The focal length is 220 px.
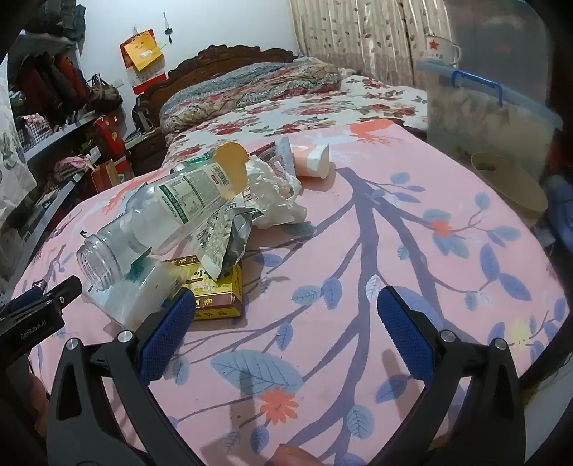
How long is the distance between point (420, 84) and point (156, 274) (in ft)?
5.197

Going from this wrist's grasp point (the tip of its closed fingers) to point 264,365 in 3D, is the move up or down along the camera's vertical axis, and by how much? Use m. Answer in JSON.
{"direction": "down", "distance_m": 0.063}

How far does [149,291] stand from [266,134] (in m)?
0.718

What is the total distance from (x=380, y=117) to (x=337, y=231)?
731mm

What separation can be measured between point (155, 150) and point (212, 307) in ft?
6.378

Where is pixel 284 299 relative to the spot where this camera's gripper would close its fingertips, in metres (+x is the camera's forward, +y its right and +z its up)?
(0.052, -0.002, -0.021)

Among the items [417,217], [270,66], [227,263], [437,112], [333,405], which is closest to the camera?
[333,405]

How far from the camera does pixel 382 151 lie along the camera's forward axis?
36.6 centimetres

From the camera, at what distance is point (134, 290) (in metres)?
0.142

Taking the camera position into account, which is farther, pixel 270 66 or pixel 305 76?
pixel 270 66

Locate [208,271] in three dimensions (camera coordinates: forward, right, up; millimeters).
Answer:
(174, -64, -34)

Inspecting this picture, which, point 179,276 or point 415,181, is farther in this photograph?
point 415,181

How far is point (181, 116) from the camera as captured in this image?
1.152m

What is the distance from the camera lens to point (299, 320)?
16.5cm

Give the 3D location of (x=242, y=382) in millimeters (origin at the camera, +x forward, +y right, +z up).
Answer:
(133, -32, -112)

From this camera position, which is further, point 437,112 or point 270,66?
point 270,66

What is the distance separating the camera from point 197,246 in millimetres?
188

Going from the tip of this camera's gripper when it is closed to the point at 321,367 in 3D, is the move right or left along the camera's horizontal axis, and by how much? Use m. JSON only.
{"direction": "right", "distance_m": 0.024}

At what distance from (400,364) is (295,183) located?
18.5cm

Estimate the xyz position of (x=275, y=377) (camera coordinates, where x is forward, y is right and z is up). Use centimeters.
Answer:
(13.4, -0.8, -10.6)

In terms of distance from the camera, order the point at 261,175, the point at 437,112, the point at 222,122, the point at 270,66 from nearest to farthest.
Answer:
the point at 261,175 < the point at 437,112 < the point at 222,122 < the point at 270,66

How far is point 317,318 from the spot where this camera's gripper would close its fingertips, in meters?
0.053

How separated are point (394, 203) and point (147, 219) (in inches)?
10.51

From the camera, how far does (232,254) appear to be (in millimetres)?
174

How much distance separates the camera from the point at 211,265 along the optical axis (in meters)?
0.175

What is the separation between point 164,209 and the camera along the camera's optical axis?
170 millimetres

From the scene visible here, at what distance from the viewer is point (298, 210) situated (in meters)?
0.211
